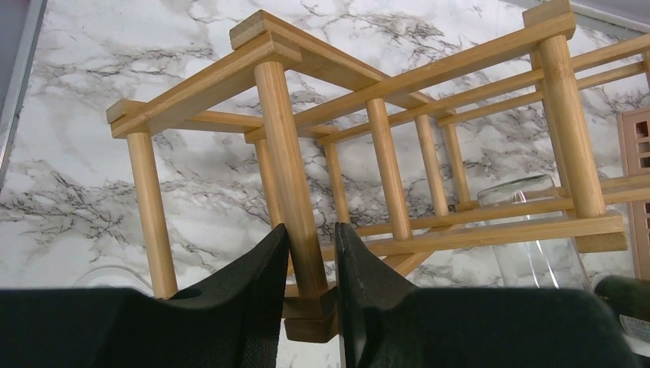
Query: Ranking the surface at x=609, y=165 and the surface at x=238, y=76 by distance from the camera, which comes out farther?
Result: the surface at x=609, y=165
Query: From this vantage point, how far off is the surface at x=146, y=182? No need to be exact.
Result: 0.19 metres
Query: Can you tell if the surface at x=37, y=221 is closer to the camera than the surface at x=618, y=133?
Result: yes
